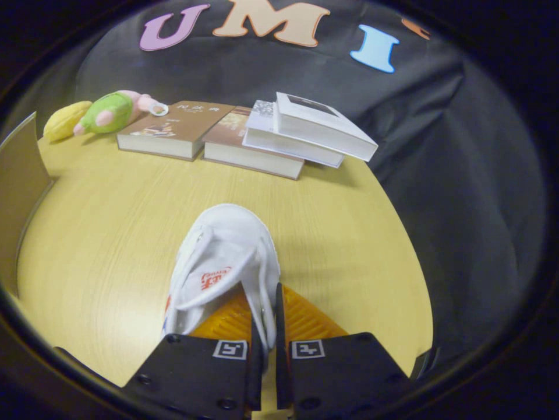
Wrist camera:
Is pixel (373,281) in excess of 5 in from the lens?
yes

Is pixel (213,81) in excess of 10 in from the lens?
yes

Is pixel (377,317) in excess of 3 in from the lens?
yes

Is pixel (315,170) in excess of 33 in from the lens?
no

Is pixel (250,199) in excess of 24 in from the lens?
no

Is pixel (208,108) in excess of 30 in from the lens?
no

